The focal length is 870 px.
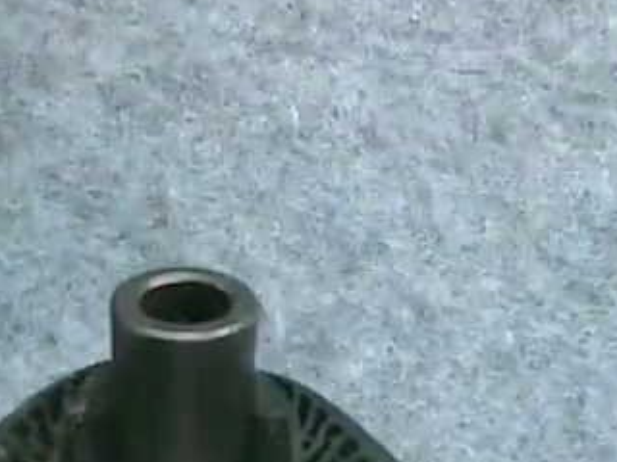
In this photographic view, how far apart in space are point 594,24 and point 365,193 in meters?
0.064

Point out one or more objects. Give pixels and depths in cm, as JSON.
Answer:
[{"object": "dark sleeve", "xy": [184, 345], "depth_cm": 10.2}]

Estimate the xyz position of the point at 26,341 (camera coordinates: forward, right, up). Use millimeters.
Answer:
(166, -54, -21)

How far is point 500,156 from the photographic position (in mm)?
185

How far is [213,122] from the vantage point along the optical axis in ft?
0.586

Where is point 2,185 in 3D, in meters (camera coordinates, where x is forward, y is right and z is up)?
(0.171, -0.061, 0.009)

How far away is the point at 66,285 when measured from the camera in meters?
0.169

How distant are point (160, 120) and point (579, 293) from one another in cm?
9.2

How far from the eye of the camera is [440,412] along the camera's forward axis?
0.173 metres

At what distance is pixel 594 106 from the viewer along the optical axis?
18.9 cm

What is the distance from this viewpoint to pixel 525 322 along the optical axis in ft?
0.586

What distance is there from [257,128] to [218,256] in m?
0.028

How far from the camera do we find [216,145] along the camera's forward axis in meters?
0.178

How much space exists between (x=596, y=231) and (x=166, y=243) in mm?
88

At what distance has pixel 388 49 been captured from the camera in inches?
7.33
